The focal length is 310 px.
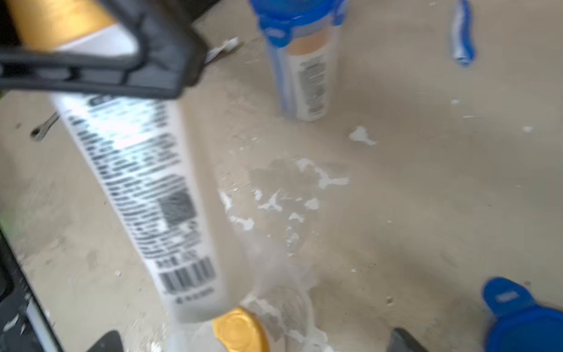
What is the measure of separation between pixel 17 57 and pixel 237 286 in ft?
0.323

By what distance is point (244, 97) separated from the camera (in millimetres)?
422

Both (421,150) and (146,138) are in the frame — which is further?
(421,150)

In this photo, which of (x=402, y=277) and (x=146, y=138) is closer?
(x=146, y=138)

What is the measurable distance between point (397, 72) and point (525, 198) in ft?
0.612

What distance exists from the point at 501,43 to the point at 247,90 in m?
0.319

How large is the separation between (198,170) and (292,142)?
0.920 ft

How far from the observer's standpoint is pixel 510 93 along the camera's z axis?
36.7 centimetres

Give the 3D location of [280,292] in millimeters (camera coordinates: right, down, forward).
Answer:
(-3, 105, 302)

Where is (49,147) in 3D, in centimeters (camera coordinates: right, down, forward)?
(-35.8, -4.1, 43.8)

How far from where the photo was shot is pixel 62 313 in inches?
12.64

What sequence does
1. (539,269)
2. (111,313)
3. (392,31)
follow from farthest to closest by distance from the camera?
(392,31) → (111,313) → (539,269)

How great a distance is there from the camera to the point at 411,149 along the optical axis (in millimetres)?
352

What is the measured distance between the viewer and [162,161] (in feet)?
0.312

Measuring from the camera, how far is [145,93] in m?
0.084

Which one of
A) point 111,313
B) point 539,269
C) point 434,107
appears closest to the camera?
point 539,269

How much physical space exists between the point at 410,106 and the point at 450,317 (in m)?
0.213

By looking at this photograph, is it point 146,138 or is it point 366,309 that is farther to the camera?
point 366,309

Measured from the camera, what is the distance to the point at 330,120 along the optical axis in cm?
38.4

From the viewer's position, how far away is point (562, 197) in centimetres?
31.0

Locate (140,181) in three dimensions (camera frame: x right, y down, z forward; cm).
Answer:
(-4.6, 0.2, 9.5)

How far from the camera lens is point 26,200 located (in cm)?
39.8

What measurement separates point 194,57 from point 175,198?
43mm
